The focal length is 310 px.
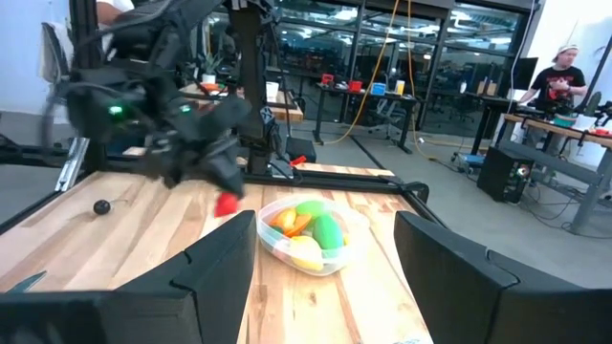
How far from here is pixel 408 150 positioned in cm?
453.1

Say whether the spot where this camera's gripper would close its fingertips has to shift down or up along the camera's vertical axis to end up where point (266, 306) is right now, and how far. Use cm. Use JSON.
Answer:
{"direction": "down", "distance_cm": 15.0}

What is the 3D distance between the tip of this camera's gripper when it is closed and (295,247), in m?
0.343

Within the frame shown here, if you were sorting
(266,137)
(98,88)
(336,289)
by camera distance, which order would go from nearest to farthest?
(98,88)
(336,289)
(266,137)

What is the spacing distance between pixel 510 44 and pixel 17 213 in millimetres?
5558

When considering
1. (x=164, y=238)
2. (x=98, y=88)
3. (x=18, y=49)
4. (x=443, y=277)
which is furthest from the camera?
(x=18, y=49)

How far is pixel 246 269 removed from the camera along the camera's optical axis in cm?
8.9

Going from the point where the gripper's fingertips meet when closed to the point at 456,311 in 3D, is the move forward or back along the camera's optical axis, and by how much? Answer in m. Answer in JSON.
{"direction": "back", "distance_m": 0.035}

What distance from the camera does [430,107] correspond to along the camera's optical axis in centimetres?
472.4

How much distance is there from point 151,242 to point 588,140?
329.6cm

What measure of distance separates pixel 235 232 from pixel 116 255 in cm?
44.1

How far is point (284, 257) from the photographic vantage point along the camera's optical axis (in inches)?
17.68

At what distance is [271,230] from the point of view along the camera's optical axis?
470 millimetres

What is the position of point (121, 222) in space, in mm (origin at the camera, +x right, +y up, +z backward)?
(-305, -85, -513)

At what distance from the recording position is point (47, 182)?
597mm

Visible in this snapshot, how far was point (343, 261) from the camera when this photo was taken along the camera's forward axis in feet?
1.453

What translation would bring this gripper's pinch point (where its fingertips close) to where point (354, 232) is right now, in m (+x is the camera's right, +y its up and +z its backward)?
(0.073, -0.088, -0.426)

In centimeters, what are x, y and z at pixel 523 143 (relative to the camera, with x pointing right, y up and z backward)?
(243.0, 30.3, -343.1)

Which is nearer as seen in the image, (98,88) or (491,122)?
(98,88)

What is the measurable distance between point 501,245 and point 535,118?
5.621ft

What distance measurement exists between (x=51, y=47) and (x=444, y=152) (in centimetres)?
477.7

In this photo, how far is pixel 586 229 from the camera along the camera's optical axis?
274.2 cm

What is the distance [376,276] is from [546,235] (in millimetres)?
2795

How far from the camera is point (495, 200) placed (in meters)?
3.184

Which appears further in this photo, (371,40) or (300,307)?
(371,40)

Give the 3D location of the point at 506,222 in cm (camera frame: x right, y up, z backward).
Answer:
(174.3, -44.5, -267.4)

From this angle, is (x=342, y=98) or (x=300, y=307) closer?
(x=300, y=307)
